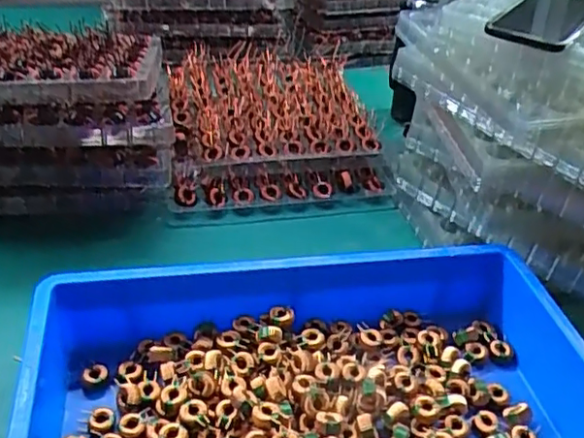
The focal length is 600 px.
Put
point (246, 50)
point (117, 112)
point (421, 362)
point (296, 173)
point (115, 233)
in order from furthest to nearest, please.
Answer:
point (246, 50) > point (296, 173) > point (115, 233) > point (117, 112) > point (421, 362)

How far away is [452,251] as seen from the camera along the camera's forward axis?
1.879 feet

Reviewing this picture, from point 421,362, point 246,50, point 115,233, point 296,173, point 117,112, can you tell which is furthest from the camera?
point 246,50

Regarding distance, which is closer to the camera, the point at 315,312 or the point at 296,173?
the point at 315,312

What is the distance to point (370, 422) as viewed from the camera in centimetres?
48.1

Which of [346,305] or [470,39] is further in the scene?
[470,39]

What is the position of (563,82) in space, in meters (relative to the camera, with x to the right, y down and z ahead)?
(0.250, -0.126, 0.557)

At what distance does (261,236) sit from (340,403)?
0.905 ft

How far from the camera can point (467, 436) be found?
0.487 meters

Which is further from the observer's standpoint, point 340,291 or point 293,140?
point 293,140

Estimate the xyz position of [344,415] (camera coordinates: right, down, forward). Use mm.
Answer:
(43, 158, 486)

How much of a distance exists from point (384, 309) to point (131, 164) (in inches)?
11.68

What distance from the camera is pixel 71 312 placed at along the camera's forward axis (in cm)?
50.8

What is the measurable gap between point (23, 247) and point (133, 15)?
0.454m

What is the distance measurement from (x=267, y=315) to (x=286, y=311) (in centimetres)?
2.1

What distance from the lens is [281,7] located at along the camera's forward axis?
0.951 m

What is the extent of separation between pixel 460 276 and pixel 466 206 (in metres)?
0.118

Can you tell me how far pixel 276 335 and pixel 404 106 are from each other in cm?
47.2

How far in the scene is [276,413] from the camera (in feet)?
1.529

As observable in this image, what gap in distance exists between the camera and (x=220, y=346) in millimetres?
517

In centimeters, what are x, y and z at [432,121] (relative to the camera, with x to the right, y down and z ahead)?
(16.1, -11.2, 69.4)

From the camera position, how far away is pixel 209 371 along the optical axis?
19.50 inches

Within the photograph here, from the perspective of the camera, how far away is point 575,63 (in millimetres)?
549
